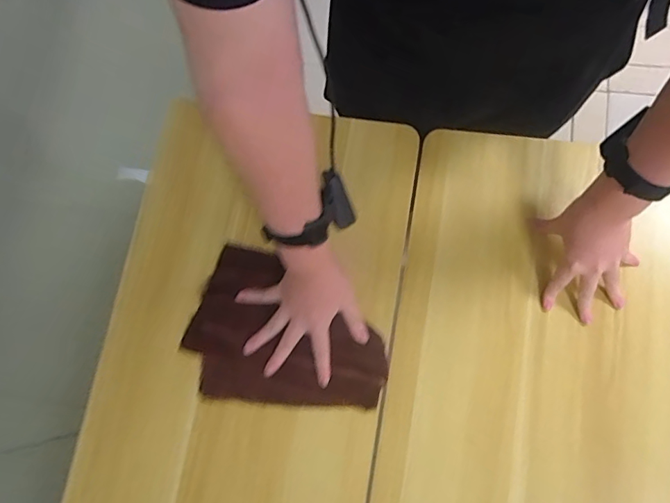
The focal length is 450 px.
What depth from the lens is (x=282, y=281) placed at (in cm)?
64.0

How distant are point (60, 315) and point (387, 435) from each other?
1062 mm

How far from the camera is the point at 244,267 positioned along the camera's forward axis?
2.264 ft

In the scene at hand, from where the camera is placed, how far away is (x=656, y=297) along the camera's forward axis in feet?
1.943

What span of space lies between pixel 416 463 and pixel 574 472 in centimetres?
20.6

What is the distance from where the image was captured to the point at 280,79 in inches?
15.56

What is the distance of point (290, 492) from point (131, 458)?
0.238 m

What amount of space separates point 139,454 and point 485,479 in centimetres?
48.6

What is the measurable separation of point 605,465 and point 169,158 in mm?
761

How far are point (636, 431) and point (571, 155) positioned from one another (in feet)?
1.295

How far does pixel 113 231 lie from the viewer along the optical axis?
1.402m

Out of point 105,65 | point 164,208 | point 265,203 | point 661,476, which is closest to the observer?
point 265,203

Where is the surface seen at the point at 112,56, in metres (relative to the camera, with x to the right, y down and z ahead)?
(-0.563, -0.498, 1.206)

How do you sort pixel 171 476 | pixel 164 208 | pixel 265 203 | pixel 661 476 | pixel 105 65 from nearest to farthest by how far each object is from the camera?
pixel 265 203 < pixel 661 476 < pixel 171 476 < pixel 164 208 < pixel 105 65

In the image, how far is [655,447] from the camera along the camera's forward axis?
557 millimetres

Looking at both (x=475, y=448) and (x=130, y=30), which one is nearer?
(x=475, y=448)

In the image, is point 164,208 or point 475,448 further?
point 164,208

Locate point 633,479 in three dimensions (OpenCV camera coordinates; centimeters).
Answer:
(38.7, 29.4, 55.6)

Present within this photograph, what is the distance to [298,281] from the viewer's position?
0.600m

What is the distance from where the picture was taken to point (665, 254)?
1.982ft

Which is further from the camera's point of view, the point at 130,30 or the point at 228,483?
the point at 130,30

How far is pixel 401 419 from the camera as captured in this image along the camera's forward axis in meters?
0.617

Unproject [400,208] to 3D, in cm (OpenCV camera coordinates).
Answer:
(10.0, -6.5, 67.1)
